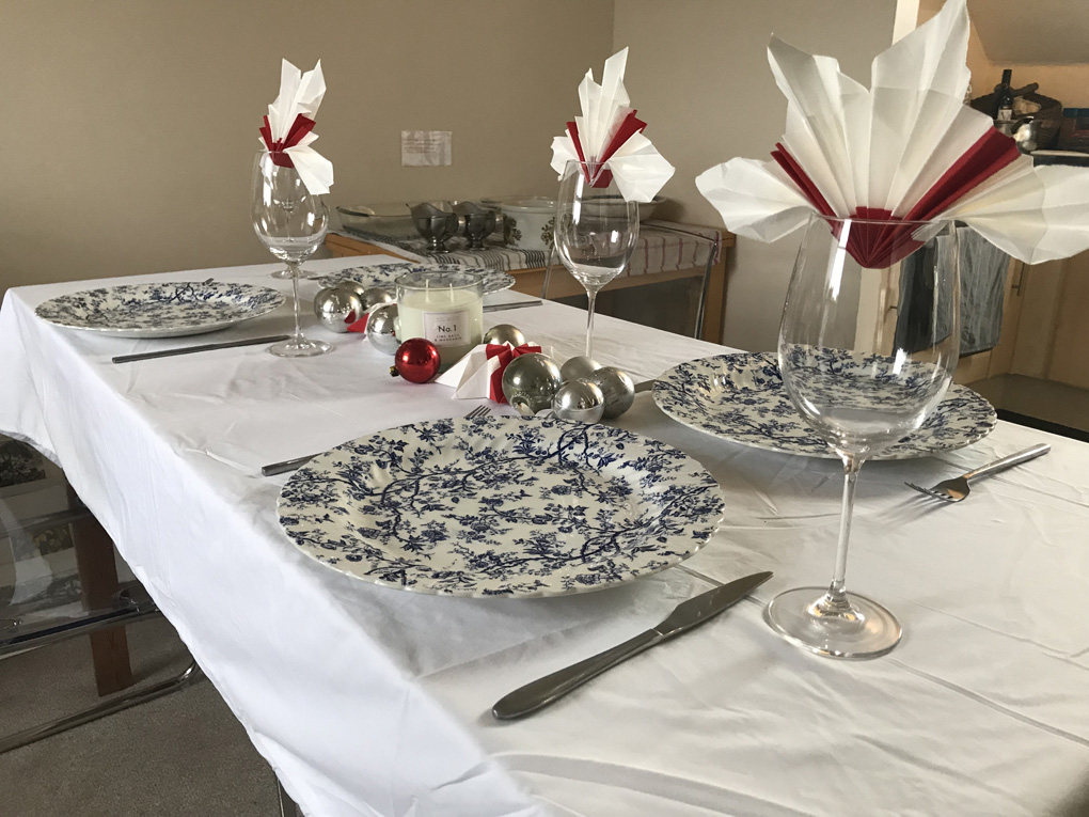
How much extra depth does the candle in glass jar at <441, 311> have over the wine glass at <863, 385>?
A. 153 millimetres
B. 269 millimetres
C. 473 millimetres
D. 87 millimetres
C
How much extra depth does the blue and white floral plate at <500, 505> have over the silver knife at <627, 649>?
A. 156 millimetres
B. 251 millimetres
A
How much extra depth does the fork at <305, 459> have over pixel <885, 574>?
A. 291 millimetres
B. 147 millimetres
B
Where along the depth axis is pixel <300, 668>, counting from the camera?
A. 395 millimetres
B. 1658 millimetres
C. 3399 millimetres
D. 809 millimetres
D
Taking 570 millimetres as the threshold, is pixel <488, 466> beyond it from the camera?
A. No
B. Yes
B
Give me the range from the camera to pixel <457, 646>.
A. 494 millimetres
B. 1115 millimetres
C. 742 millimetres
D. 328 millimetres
C
